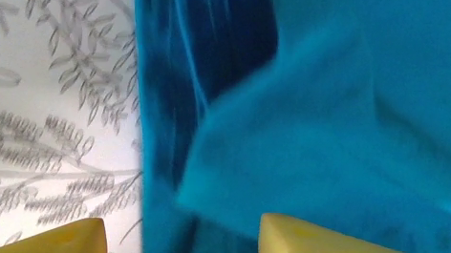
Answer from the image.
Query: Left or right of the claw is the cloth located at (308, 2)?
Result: Right.
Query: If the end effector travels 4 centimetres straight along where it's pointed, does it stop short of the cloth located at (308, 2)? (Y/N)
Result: Y.
